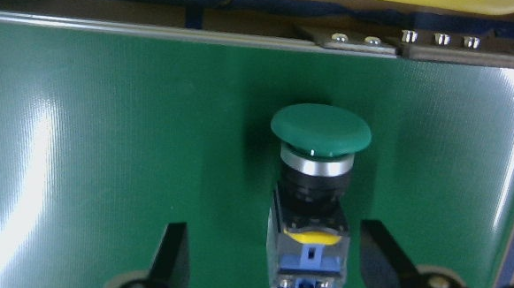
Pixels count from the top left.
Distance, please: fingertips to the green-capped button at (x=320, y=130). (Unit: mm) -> about 47 mm
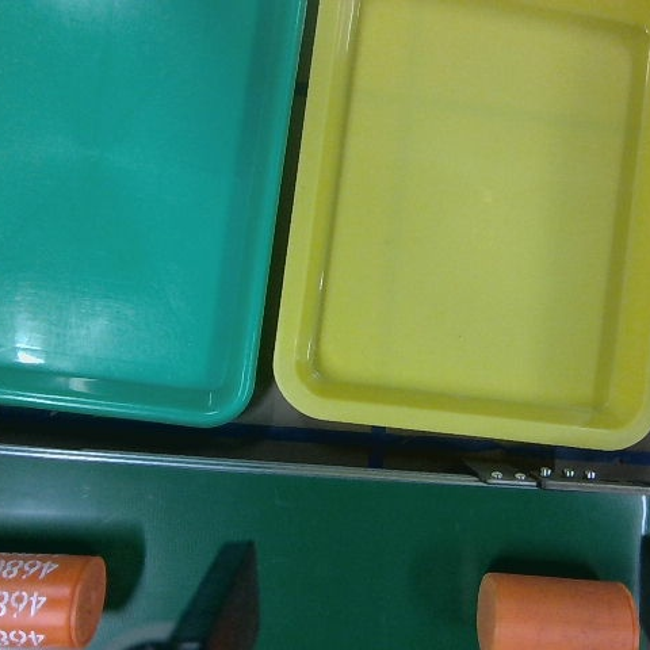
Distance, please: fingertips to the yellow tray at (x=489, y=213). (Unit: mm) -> about 322 mm
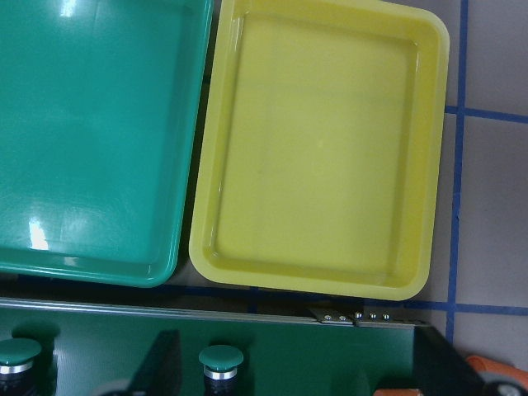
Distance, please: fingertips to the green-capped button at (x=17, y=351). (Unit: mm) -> about 286 mm
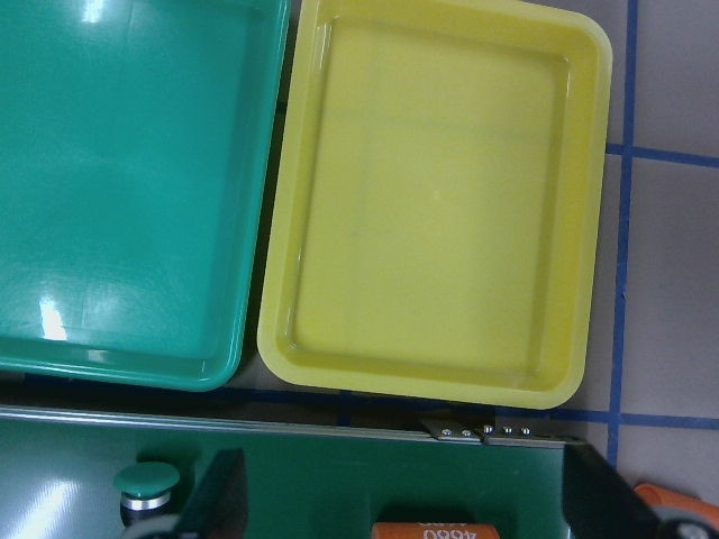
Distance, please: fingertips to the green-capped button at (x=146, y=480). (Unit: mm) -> about 248 mm
